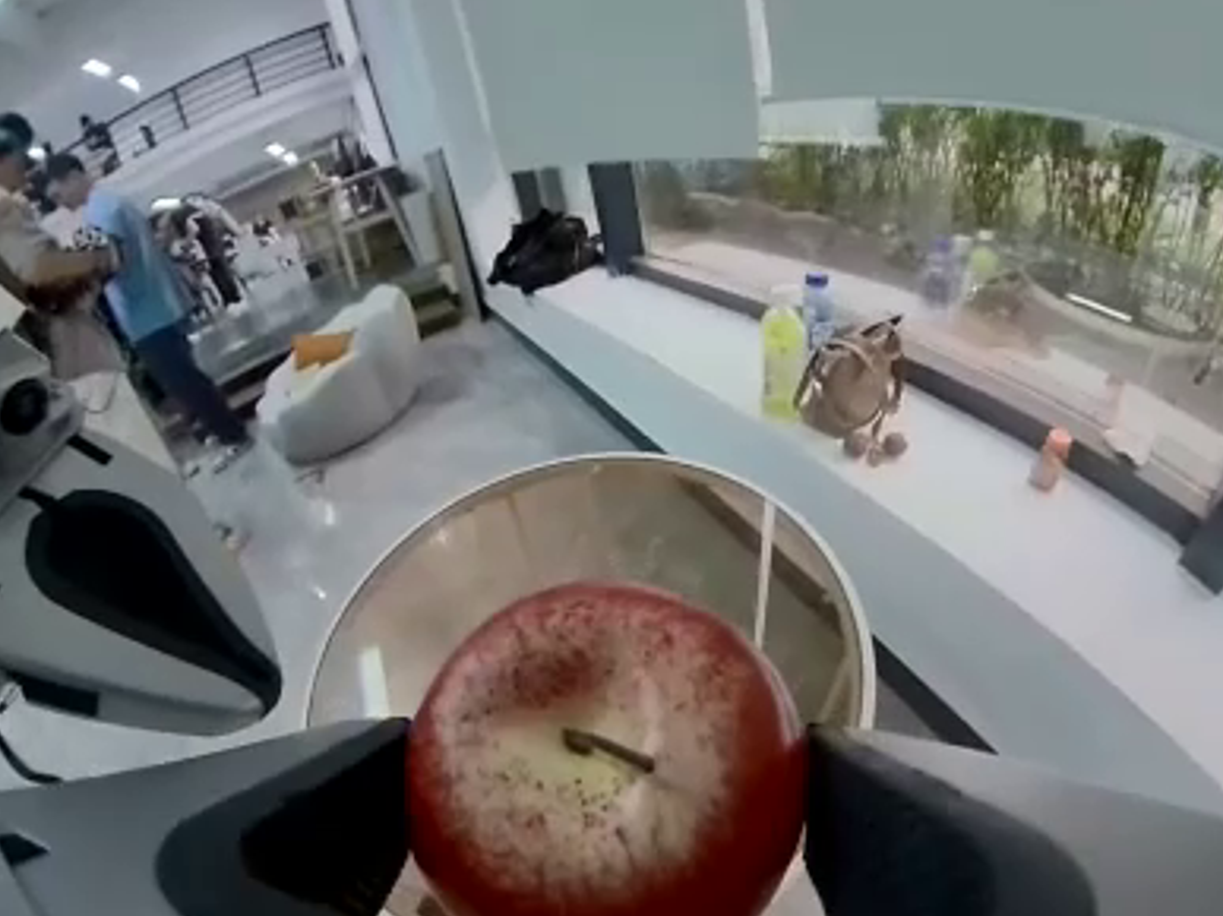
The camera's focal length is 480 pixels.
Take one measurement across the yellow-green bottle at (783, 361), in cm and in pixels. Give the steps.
True size ≈ 22.4 cm
Opposite edges: (783, 285), (783, 418)
Size in the image = 418 - 285 = 133 px
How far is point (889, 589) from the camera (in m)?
0.68
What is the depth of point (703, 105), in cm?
82.8
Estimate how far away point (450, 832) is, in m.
0.06
